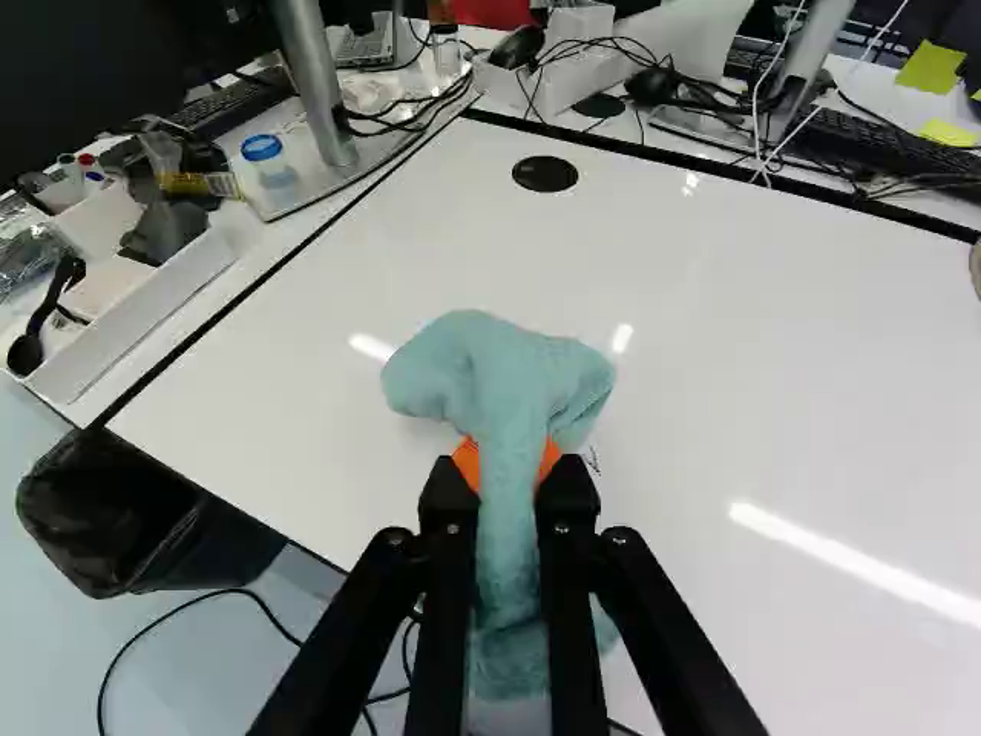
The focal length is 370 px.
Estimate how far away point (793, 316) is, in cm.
35.5
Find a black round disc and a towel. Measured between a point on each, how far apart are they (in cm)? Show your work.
Black round disc: pixel (549, 175), depth: about 48.4 cm
Towel: pixel (512, 387), depth: about 14.2 cm
Offset across the image: about 28.3 cm
Depth offset = 48.4 - 14.2 = 34.2 cm
Total distance = sqrt(offset across the image^2 + depth offset^2) = sqrt(28.3^2 + 34.2^2) = 44.4 cm
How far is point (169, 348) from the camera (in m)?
0.391
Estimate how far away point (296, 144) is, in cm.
61.2
